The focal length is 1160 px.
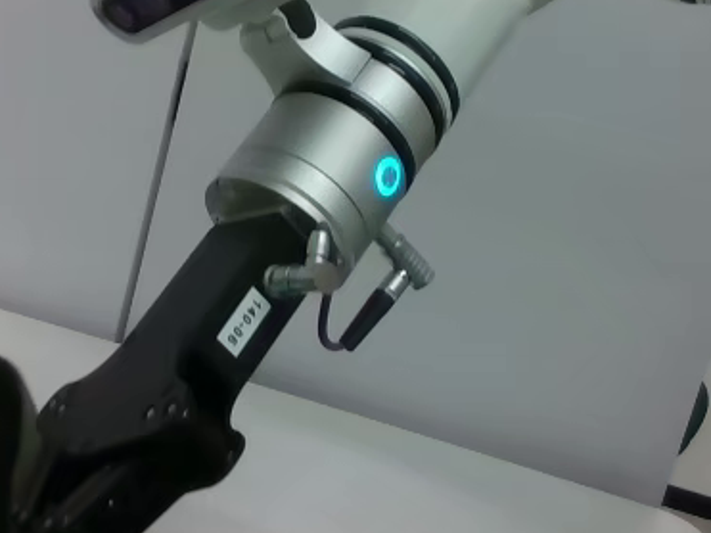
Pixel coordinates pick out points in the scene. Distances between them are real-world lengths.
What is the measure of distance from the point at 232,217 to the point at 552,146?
14.99 inches

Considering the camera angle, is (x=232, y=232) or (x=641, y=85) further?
(x=641, y=85)

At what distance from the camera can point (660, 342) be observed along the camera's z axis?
78.9 centimetres

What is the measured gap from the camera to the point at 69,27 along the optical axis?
77.2cm

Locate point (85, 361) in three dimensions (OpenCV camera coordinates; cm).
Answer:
(-17.6, 6.2, 76.0)

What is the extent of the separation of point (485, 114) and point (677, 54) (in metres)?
0.124

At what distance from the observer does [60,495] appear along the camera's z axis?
38.9 centimetres

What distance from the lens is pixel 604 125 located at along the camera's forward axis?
0.761 meters

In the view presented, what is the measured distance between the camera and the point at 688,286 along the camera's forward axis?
78.0 centimetres

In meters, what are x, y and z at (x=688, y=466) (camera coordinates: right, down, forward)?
(0.614, 0.368, 2.234)

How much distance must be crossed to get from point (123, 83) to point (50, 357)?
0.620ft

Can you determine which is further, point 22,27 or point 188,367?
point 22,27

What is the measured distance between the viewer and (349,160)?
42.5cm

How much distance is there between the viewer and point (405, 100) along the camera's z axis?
442 mm

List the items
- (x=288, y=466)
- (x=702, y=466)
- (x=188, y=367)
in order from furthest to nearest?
1. (x=702, y=466)
2. (x=288, y=466)
3. (x=188, y=367)

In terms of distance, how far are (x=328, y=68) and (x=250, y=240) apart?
0.073 meters

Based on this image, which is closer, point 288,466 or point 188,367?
point 188,367

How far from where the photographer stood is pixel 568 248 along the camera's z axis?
78.1 cm

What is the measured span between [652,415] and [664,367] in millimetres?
34

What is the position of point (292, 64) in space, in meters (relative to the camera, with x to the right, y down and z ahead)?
(-0.024, -0.077, 0.439)

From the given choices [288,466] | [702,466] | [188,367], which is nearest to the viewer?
[188,367]

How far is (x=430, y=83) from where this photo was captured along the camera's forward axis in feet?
1.474

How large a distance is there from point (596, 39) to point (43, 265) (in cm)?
40.5
